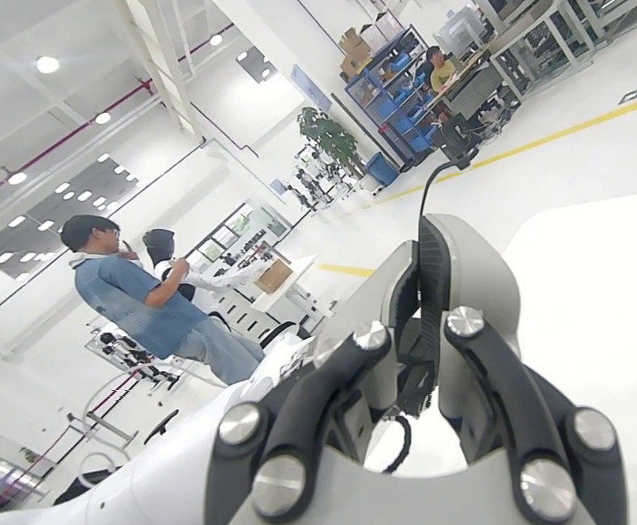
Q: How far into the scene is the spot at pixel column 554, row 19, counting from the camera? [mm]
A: Roughly 2879mm.
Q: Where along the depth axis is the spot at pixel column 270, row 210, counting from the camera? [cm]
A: Roughly 692.7cm.
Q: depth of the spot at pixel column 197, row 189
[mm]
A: Roughly 6903mm.
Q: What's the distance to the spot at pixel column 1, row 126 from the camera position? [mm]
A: Roughly 5516mm.
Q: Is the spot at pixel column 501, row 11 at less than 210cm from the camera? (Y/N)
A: N.
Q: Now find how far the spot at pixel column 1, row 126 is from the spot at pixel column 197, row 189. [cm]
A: Roughly 228.4cm.
